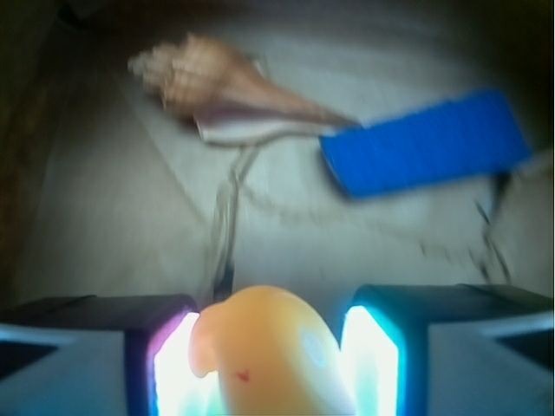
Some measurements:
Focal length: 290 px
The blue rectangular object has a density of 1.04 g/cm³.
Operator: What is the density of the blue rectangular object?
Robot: 1.04 g/cm³
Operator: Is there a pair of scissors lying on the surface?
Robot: No, there are no scissors in view.
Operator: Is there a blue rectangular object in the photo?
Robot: Yes, there is.
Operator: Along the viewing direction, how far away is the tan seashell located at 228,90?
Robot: 98 millimetres.
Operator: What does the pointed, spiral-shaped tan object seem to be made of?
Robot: It seems to be made of natural shell.
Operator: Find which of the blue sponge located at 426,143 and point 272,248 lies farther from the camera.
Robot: Point 272,248.
